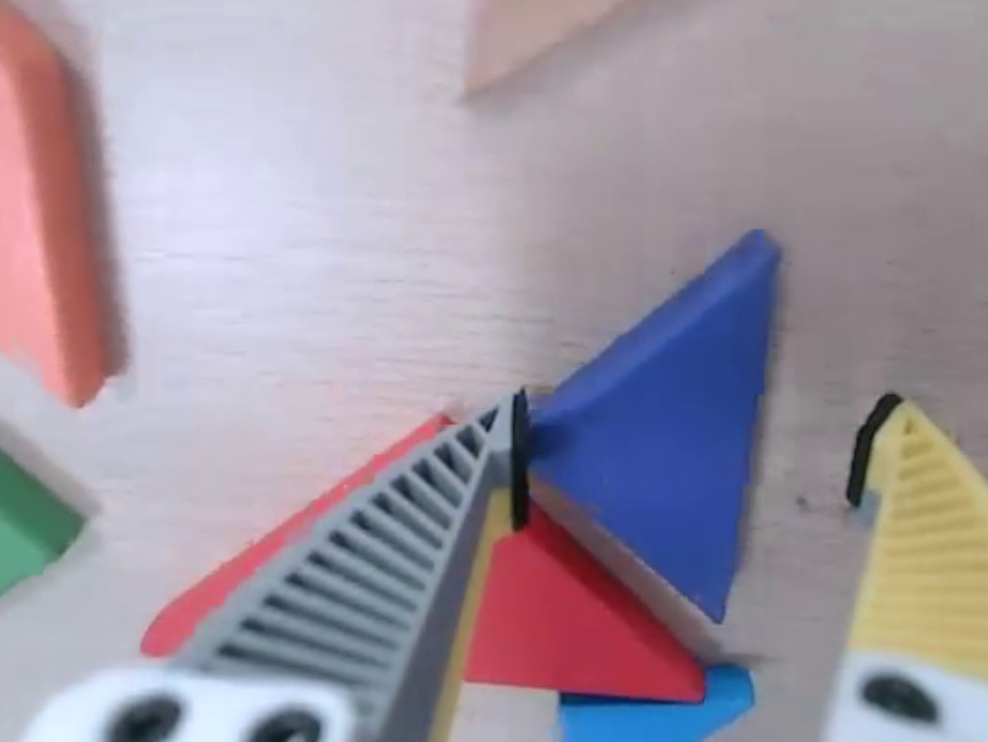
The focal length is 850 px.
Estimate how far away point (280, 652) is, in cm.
7.9
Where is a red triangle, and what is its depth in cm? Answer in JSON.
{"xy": [560, 628], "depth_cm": 13.6}
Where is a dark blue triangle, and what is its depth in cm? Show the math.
Pixel: (645, 436)
Edges: (548, 397), (754, 428)
Size in pixels = √((754 - 548)² + (428 - 397)²) = 208 px
Real size ≈ 3.0 cm
Distance from the camera = focal length · real size / size in pixels = 850 · 3.0 / 208 = 12.3 cm
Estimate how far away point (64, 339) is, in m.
0.114
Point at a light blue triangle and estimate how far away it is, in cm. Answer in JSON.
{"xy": [598, 726], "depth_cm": 14.9}
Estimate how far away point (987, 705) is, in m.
0.071
